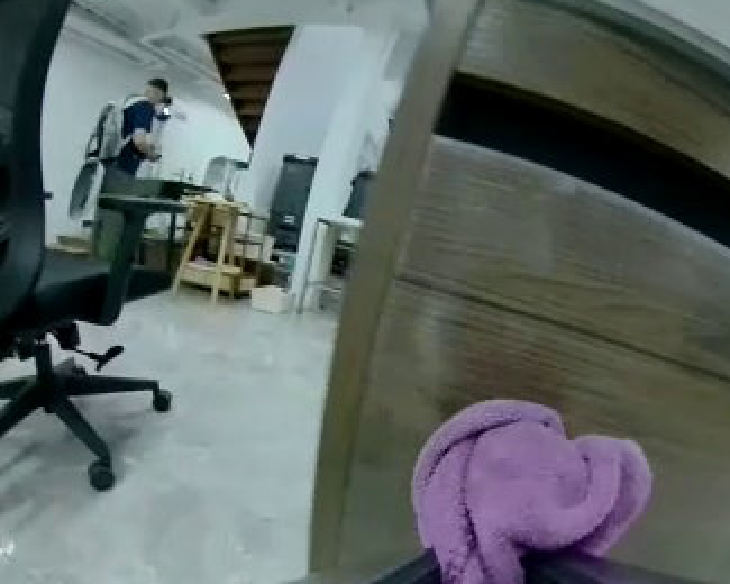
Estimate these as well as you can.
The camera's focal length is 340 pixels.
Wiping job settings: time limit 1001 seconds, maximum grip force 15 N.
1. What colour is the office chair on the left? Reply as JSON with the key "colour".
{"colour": "black"}
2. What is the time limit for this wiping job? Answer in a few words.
1001 seconds
3. Depth of the brown wood-grain cabinet door at pixel (648, 331) from the viewer in cm?
11 cm
4. Is it the spot at pixel (160, 360) or the purple terry cloth at pixel (526, 497) that's closer to the camera?
The purple terry cloth at pixel (526, 497)
5. Distance to the spot at pixel (288, 371) exceeds distance to the spot at pixel (621, 546) by how much in cm?
145 cm
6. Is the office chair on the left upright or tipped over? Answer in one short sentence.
The office chair is upright.
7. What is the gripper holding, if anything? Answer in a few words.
A purple cloth
8. Work out which of the spot at pixel (308, 151) and the spot at pixel (674, 486) is closer to the camera.
The spot at pixel (674, 486)
